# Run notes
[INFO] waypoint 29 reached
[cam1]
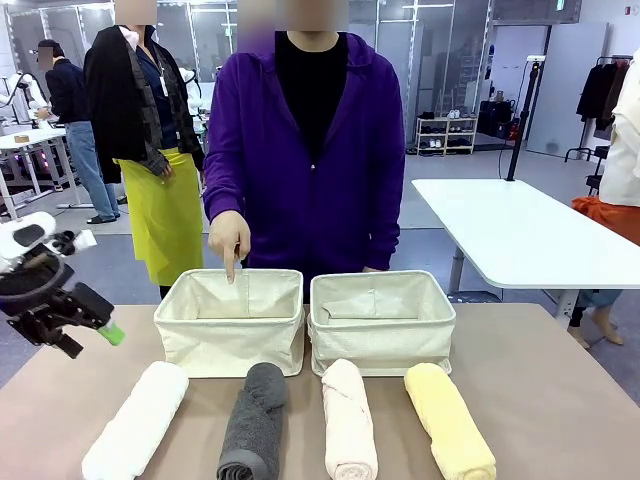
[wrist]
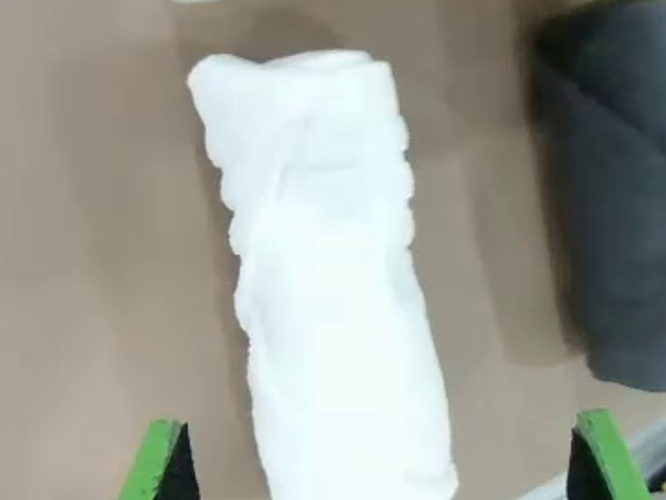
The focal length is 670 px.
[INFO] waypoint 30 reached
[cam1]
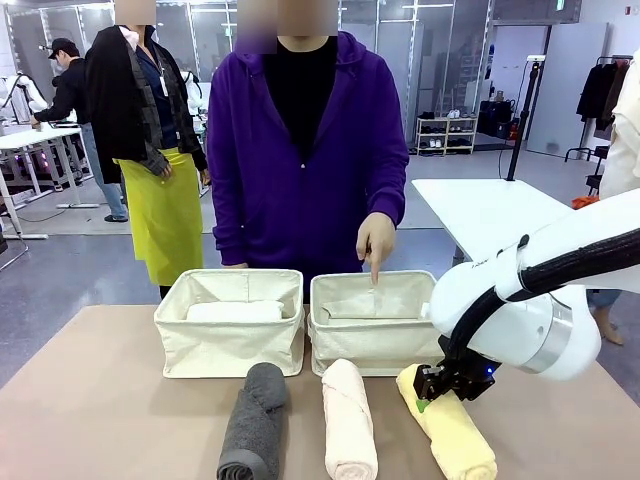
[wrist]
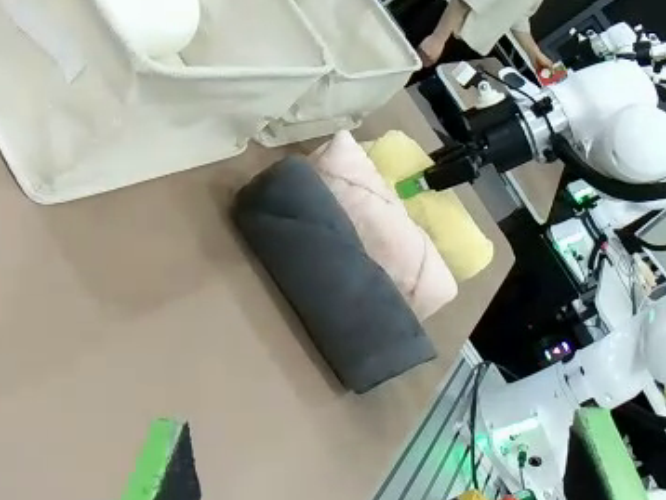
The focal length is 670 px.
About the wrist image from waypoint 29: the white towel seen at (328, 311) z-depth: 25 cm
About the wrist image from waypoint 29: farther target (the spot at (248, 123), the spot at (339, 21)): the spot at (339, 21)
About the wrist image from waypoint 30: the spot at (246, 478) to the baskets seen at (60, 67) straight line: 30 cm
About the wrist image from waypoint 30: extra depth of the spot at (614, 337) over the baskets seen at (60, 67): 59 cm
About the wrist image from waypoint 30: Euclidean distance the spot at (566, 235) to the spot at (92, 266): 188 cm
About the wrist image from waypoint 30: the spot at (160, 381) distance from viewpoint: 44 cm
